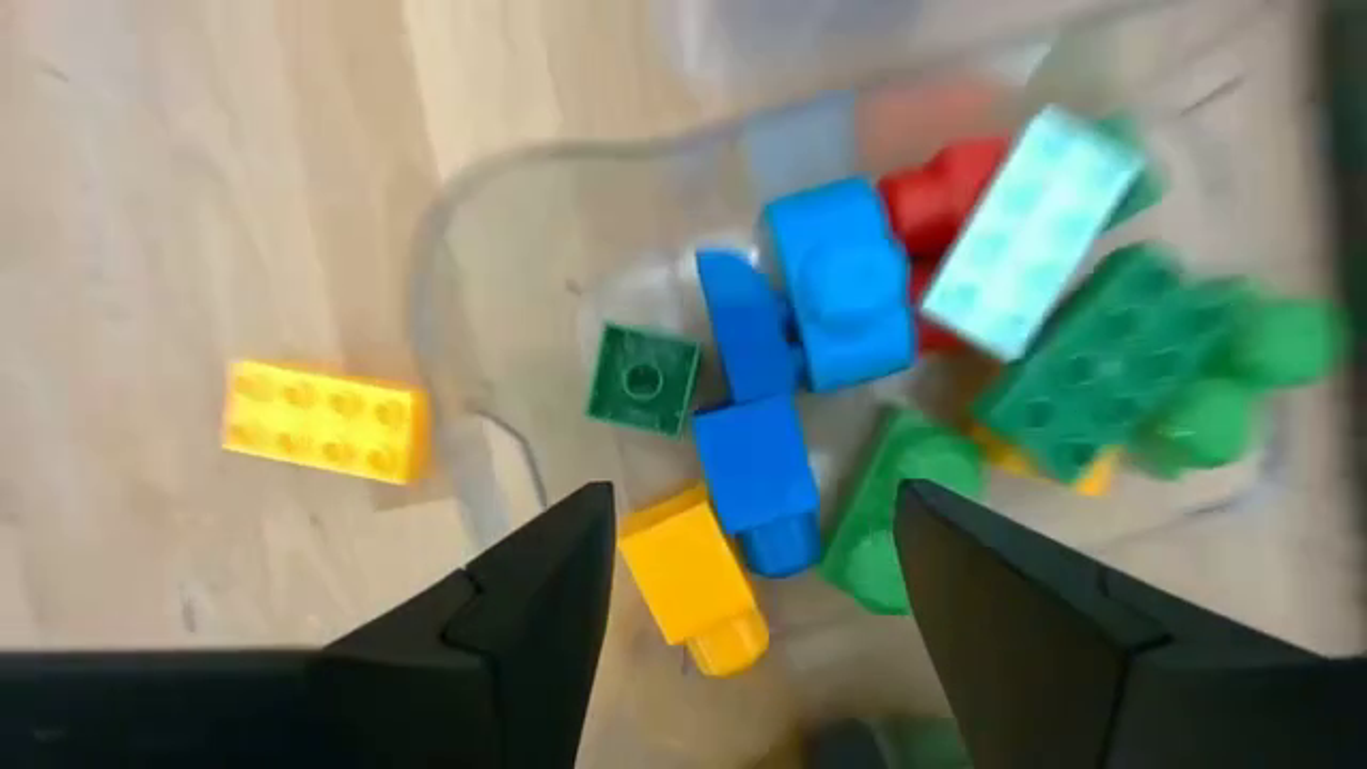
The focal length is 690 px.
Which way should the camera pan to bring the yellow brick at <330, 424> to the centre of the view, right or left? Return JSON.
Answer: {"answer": "left"}
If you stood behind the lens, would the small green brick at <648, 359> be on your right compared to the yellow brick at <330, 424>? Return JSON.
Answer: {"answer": "yes"}
